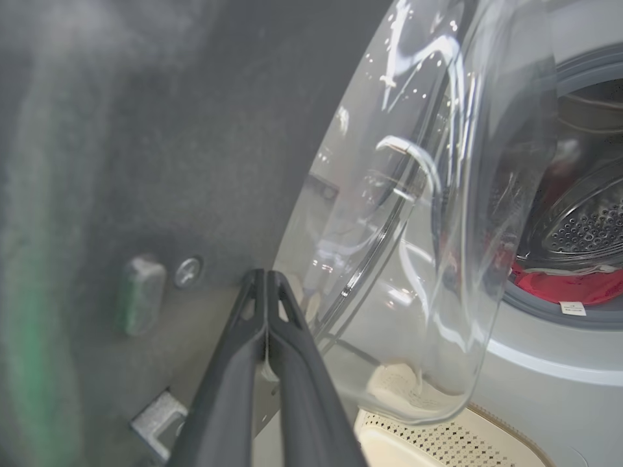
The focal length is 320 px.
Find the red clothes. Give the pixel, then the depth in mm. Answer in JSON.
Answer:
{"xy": [583, 285], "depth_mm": 456}

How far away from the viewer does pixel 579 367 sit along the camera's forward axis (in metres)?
0.460

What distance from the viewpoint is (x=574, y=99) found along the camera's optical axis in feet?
1.244

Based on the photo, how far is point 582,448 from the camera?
49.9cm

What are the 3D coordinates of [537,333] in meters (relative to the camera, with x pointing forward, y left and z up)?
(0.476, -0.319, -0.143)

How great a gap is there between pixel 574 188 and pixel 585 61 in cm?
15.1

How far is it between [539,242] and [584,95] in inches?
7.56

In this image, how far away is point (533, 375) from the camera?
49.1 cm

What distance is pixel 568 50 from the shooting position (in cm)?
36.6

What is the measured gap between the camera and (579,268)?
1.516 ft

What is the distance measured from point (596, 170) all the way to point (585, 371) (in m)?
0.270

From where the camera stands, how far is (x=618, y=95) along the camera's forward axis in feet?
1.193

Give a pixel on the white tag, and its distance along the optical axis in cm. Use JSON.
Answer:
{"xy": [572, 308], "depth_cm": 45.4}

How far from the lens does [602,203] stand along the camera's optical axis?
43.1cm

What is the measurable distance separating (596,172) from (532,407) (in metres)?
0.355

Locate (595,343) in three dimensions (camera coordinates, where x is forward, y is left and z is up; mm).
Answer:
(447, -377, -147)
